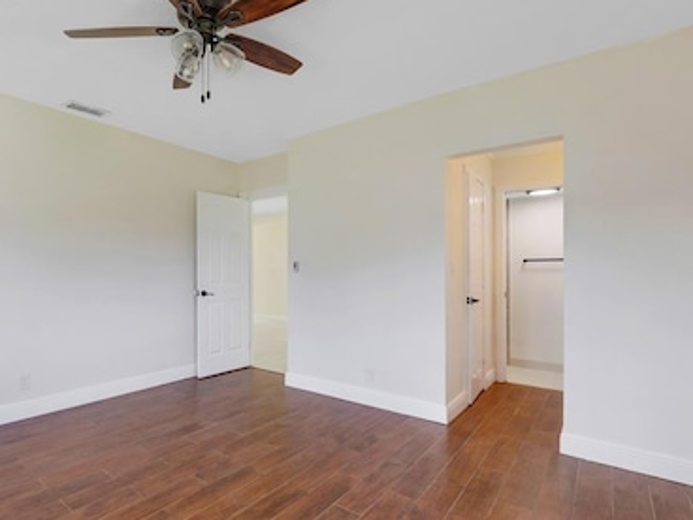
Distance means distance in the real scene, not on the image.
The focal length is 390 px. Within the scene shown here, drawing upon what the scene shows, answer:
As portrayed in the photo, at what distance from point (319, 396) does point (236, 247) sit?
2050 mm

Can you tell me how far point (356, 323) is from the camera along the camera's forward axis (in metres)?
3.83

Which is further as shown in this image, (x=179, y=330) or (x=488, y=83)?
(x=179, y=330)

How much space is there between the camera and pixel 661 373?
2895 millimetres

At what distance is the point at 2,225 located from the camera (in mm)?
2628

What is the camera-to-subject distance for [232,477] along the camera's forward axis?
2.30m

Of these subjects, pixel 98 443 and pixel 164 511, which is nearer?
pixel 164 511

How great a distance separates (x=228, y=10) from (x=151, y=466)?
2.64 m

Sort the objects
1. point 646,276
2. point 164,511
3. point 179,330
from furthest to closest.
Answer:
point 179,330, point 646,276, point 164,511

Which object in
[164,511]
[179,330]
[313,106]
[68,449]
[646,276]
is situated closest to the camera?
[164,511]

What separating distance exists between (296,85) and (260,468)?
8.97 ft

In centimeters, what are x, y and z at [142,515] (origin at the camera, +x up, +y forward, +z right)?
(-132, 184, -108)

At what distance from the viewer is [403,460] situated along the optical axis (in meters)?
2.77

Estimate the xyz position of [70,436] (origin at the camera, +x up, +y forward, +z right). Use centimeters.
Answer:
(-134, 257, -212)

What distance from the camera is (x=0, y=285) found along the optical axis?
8.61 feet

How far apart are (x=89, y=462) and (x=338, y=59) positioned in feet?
10.4

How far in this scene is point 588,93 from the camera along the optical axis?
9.95 feet

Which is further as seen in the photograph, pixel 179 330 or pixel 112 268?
pixel 179 330

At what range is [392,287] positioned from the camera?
12.0ft

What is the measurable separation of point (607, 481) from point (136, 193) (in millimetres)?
4281

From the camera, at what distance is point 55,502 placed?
1.84 meters

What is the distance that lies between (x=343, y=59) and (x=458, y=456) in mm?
2779

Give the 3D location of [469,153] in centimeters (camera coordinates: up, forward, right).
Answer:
(84, 342, 86)
